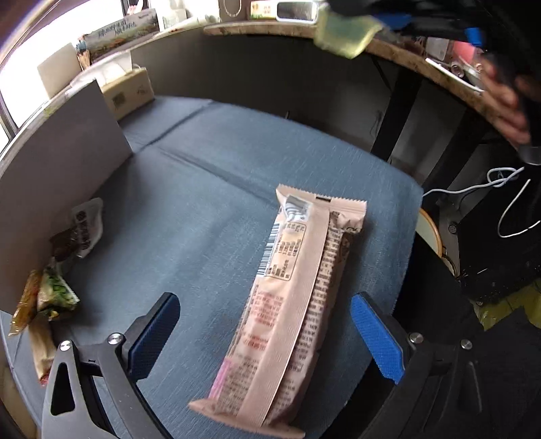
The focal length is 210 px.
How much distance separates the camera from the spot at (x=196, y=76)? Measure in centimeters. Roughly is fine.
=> Approx. 46 cm
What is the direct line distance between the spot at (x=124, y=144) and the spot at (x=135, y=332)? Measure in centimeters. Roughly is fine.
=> Approx. 23 cm
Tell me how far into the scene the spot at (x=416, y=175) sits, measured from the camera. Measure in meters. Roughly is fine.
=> Approx. 1.01 m
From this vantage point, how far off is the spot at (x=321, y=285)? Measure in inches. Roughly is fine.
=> Approx. 4 in
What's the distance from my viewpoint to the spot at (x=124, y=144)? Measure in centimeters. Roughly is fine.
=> Approx. 20 cm
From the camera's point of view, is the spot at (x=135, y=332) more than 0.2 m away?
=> No
